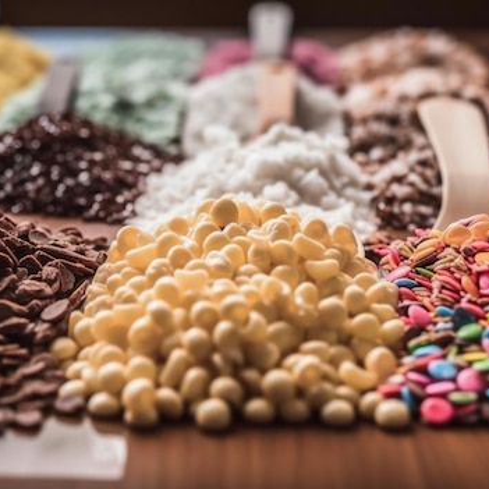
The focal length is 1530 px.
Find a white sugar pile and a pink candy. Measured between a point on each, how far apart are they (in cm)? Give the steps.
White sugar pile: pixel (264, 179), depth ≈ 70.8 cm
Pink candy: pixel (297, 55), depth ≈ 92.6 cm
Gap across the image ≈ 9.0 cm
Depth gap = 92.6 - 70.8 = 21.8 cm
Distance = √(gap across the image² + depth gap²) = √(9.0² + 21.8²) = 23.6 cm
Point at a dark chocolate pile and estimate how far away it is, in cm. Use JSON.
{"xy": [43, 173], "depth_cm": 74.9}
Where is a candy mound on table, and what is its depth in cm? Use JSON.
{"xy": [233, 322], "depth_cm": 57.8}
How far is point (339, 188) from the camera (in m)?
0.723
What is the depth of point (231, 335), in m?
0.573
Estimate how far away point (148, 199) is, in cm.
72.8
